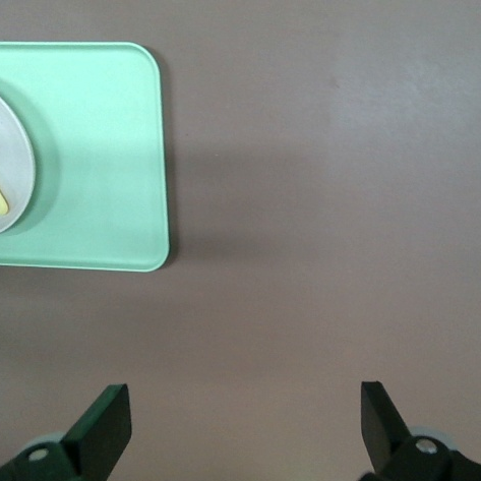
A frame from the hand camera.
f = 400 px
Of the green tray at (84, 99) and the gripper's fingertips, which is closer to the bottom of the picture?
The gripper's fingertips.
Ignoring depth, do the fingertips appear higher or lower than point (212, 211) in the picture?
Lower.
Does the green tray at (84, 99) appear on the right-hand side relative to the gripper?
No.
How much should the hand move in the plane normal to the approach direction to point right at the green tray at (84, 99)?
Left: 0.202 metres, up: 0.194 metres.
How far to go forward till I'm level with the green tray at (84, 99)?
0.312 metres.
